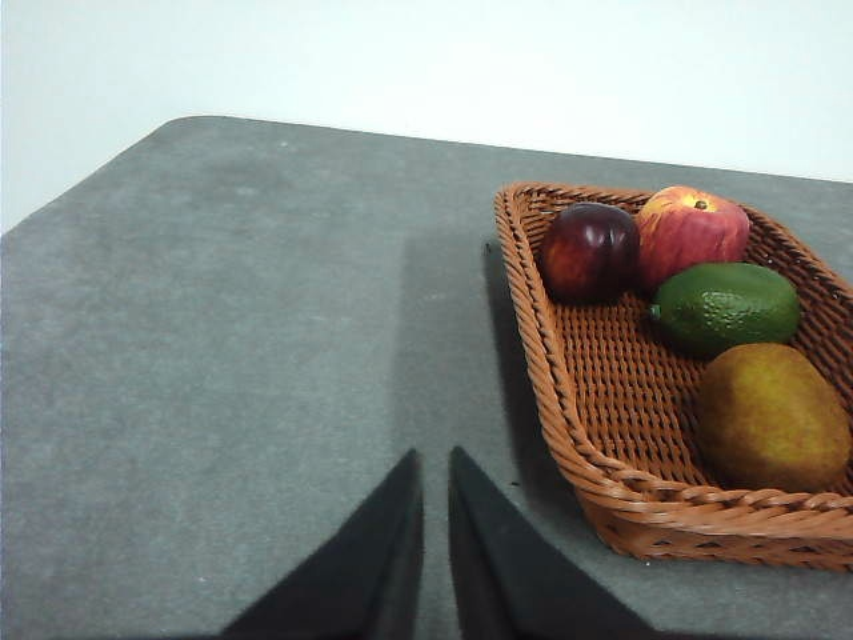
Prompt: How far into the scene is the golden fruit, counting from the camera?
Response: Around 25.4 cm

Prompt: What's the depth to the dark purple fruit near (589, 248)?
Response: Around 36.9 cm

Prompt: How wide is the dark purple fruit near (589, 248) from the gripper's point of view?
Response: Around 6.2 cm

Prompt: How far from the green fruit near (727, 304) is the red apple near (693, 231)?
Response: Around 6.1 cm

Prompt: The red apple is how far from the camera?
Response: Around 37.1 cm

